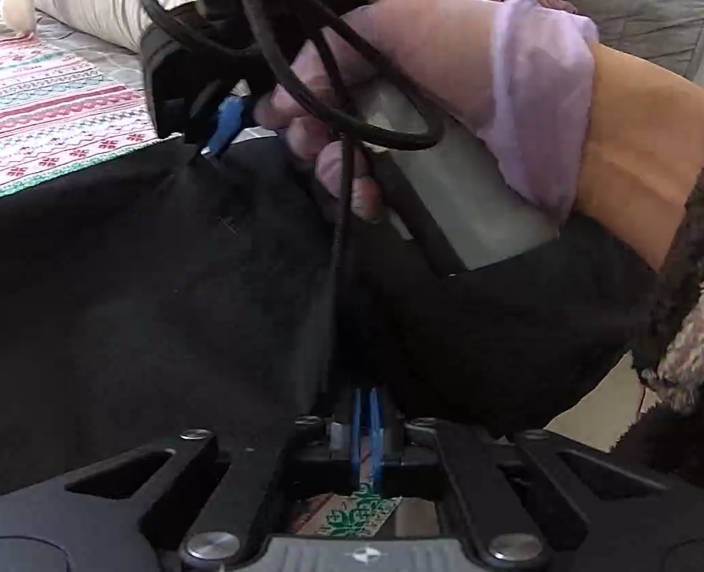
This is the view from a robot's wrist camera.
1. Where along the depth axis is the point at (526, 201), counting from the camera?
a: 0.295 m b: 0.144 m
b
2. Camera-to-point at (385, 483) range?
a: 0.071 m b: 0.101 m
b
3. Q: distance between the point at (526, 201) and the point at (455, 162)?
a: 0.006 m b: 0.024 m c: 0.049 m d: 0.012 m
b
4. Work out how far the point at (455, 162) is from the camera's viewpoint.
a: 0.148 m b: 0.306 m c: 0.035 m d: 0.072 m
a
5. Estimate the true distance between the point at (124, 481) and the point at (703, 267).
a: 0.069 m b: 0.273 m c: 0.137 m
c
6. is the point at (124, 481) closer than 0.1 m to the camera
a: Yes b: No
a
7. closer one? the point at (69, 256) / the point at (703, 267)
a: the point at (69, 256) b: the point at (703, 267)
b
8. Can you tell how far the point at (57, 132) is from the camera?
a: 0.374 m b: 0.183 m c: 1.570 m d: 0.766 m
a
